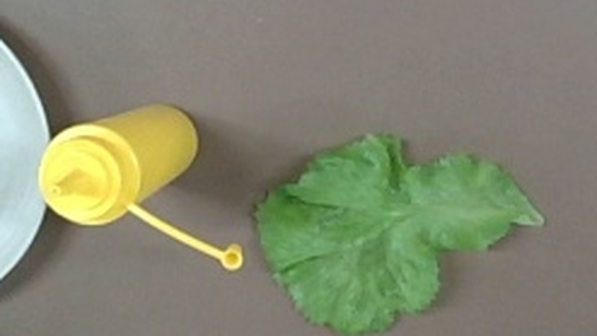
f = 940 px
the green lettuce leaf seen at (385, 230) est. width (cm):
14.0
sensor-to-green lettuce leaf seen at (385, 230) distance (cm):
56.3
